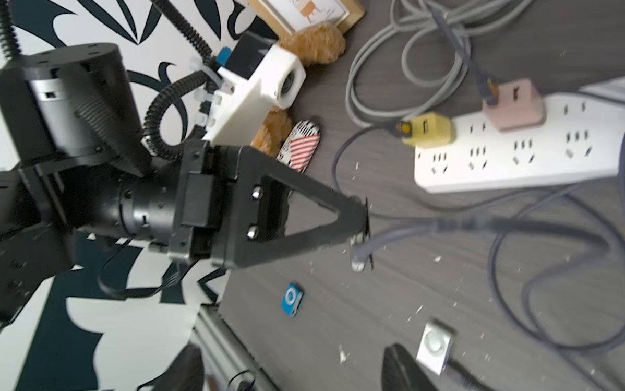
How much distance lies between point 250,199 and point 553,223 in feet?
0.973

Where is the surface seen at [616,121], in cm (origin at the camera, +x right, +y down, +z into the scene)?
(25.1, -5.9, 29.6)

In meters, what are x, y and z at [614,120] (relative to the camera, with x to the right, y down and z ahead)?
(0.251, -0.060, 0.297)

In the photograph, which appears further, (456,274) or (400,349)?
(456,274)

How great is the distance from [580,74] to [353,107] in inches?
11.52

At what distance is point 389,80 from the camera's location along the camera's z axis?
1.695 feet

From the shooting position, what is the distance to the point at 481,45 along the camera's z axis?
1.391 ft

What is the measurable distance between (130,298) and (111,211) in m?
0.519

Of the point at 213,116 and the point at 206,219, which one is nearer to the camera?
the point at 206,219

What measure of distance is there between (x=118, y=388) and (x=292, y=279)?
1.376 feet

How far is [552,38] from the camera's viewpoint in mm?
370

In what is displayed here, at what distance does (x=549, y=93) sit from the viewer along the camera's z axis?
363 millimetres

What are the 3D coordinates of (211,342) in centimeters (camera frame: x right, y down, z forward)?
(-19.9, 26.3, 70.2)

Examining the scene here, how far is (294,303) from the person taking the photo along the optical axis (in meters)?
0.553

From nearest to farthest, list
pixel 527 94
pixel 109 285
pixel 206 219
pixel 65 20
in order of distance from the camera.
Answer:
1. pixel 206 219
2. pixel 527 94
3. pixel 65 20
4. pixel 109 285

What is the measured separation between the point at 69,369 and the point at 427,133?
0.699 metres

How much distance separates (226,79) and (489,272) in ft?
1.020

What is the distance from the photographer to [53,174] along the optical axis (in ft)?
0.692

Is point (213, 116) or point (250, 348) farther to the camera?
point (250, 348)

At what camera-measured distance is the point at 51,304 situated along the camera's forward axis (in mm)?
586

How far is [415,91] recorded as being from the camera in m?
0.479

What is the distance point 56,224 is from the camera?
0.725 ft

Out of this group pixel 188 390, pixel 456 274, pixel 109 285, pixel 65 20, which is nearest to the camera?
pixel 188 390
